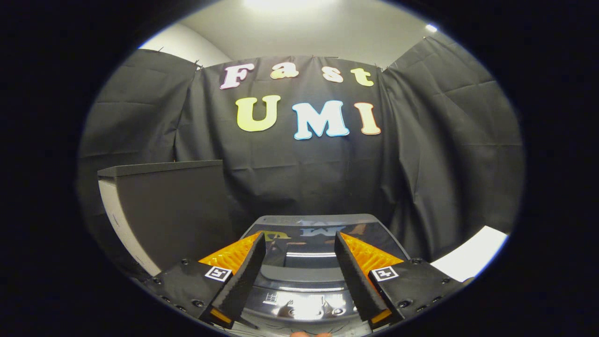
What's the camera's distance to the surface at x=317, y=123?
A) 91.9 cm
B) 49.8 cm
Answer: A)
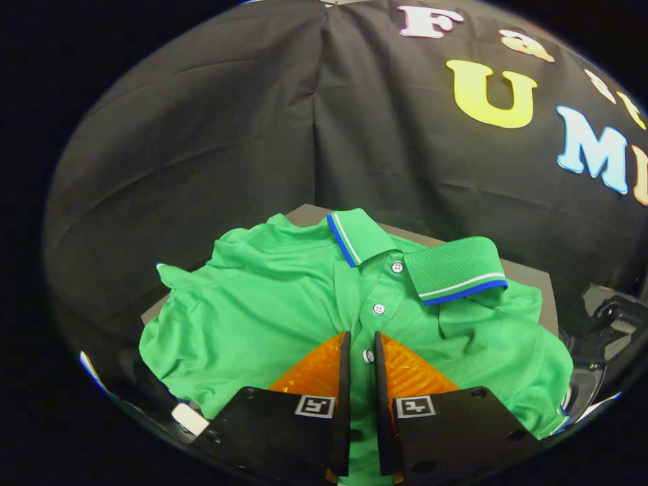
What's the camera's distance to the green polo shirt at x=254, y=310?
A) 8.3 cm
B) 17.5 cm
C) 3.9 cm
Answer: B)
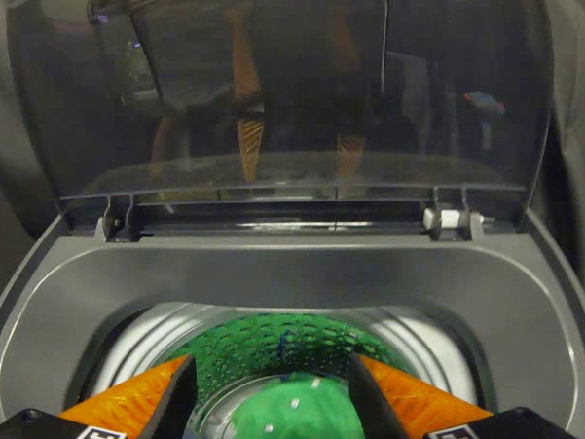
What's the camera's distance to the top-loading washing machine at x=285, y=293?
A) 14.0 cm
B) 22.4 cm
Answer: B)
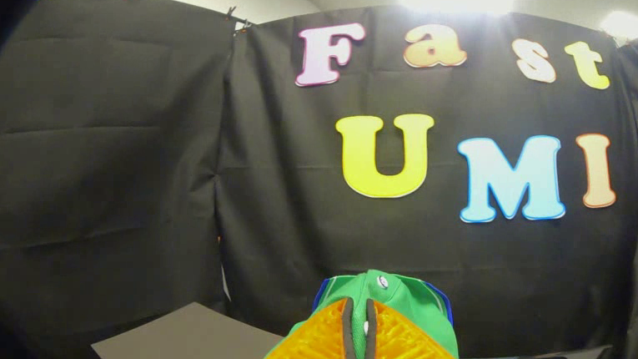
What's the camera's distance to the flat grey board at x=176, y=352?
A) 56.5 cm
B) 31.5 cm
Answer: B)
